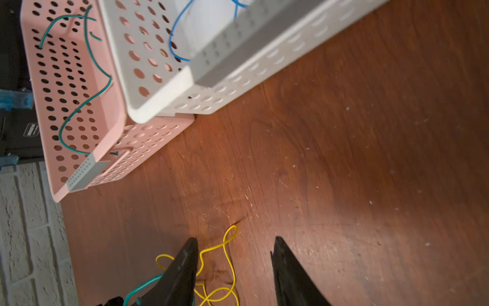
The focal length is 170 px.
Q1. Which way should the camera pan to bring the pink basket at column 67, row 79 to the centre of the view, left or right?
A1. left

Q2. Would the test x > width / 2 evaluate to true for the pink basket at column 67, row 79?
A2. no

